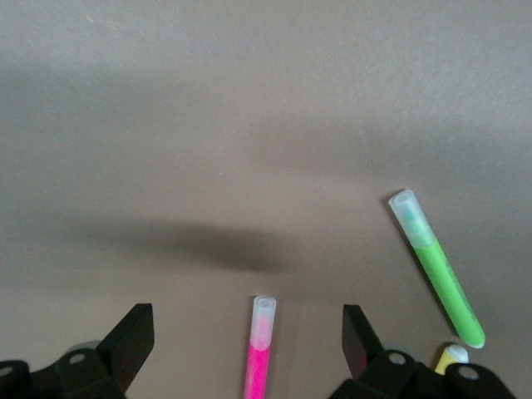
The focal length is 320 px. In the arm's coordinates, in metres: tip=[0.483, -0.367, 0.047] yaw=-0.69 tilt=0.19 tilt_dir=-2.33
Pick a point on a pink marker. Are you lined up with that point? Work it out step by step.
Pink marker: at (263, 303)
Going straight down, the gripper lands at: (254, 271)
Offset right in the image ≈ 0.006 m
Offset up in the image ≈ -0.024 m
Image right, in the arm's axes = (cos(yaw), sin(yaw)) = (cos(-0.69), sin(-0.69)) = (0.771, -0.637)
Image up, in the arm's axes = (-sin(yaw), cos(yaw)) = (0.637, 0.771)
Move = offset right × image right + offset up × image up = 0.006 × (0.771, -0.637) + (-0.024) × (0.637, 0.771) = (-0.011, -0.022) m
Goal = tip + move = (0.483, -0.367) + (-0.011, -0.022) = (0.472, -0.389) m
Length of the move = √((-0.011)² + (-0.022)²) = 0.025 m
Lined up (within 0.02 m)? 0.025 ≥ 0.02, so no
